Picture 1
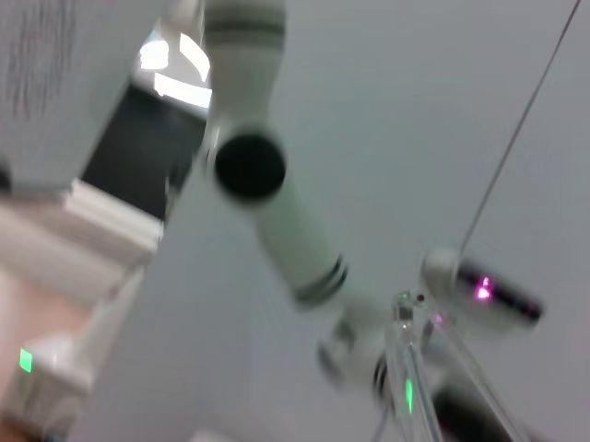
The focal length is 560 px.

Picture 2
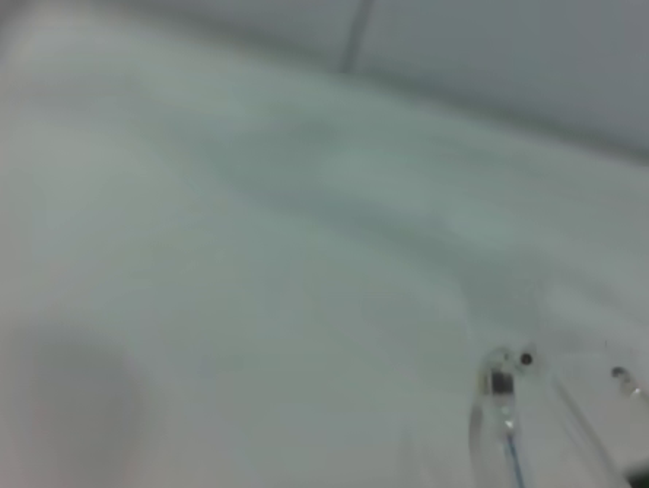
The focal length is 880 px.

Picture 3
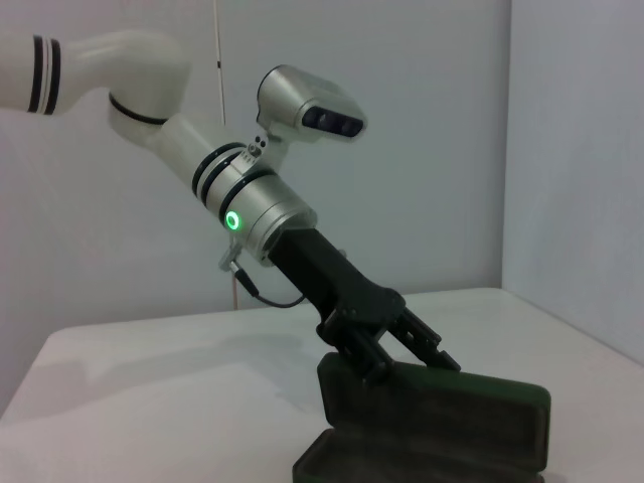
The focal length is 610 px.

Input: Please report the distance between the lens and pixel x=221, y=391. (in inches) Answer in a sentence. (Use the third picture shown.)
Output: Relative to the camera, pixel x=221, y=391 sits at a depth of 23.2 inches.
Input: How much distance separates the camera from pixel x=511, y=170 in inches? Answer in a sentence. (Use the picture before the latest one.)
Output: The distance between the lens and pixel x=511, y=170 is 24.7 inches.
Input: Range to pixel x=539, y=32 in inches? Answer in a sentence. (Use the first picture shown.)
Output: The camera sees pixel x=539, y=32 at a depth of 31.5 inches.
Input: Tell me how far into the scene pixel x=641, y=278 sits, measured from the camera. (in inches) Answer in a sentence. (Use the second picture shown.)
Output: Seen from the camera, pixel x=641, y=278 lies at a depth of 22.0 inches.
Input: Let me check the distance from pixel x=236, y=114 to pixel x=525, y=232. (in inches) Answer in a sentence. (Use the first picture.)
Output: Pixel x=236, y=114 and pixel x=525, y=232 are 19.3 inches apart.
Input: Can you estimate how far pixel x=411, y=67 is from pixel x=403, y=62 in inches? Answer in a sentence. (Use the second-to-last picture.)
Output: Pixel x=403, y=62 and pixel x=411, y=67 are 0.3 inches apart.
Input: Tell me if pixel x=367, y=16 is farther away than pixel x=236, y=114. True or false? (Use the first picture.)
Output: True
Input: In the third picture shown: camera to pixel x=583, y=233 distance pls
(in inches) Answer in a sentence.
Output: Measured from the camera, pixel x=583, y=233 is 28.6 inches away.
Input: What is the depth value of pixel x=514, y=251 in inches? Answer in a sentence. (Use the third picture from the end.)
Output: Measured from the camera, pixel x=514, y=251 is 30.8 inches away.
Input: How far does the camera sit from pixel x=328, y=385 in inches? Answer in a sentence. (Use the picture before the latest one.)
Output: The camera sees pixel x=328, y=385 at a depth of 14.9 inches.
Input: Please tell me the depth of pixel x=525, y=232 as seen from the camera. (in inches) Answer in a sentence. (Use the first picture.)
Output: Judging by eye, pixel x=525, y=232 is 30.9 inches from the camera.
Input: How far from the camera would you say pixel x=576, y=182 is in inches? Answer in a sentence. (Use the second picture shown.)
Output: Measured from the camera, pixel x=576, y=182 is 25.4 inches away.
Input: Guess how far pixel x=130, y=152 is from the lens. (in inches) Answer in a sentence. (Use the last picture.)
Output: The distance from the camera to pixel x=130, y=152 is 29.2 inches.
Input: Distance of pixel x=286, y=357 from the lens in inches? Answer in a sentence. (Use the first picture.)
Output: Pixel x=286, y=357 appears at a camera distance of 30.9 inches.
